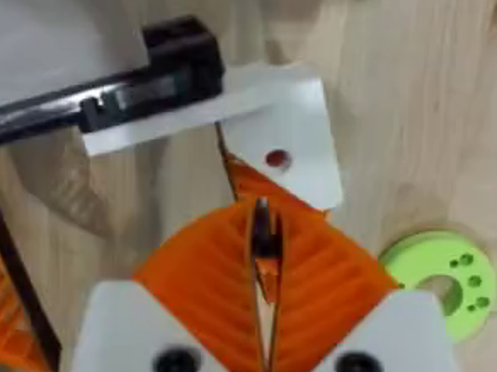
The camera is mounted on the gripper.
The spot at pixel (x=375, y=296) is 28.3 cm above the table.
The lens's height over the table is 39.6 cm.
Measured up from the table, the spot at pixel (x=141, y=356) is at 30.0 cm.
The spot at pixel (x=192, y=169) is 0.0 cm above the table.
